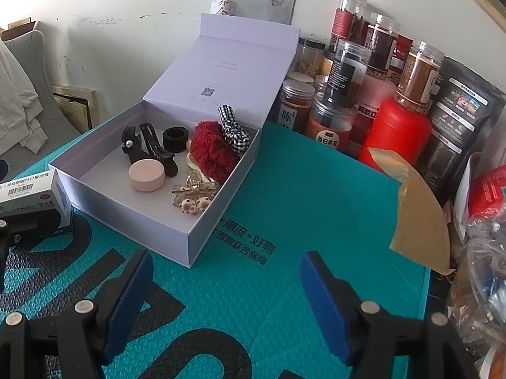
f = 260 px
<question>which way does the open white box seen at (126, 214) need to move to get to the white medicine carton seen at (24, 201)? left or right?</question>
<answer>left</answer>
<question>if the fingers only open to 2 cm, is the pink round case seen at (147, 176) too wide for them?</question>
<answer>Yes</answer>
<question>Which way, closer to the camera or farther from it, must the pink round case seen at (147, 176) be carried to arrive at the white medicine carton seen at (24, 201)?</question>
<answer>closer</answer>
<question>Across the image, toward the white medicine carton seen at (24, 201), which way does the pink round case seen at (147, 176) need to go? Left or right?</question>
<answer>left</answer>
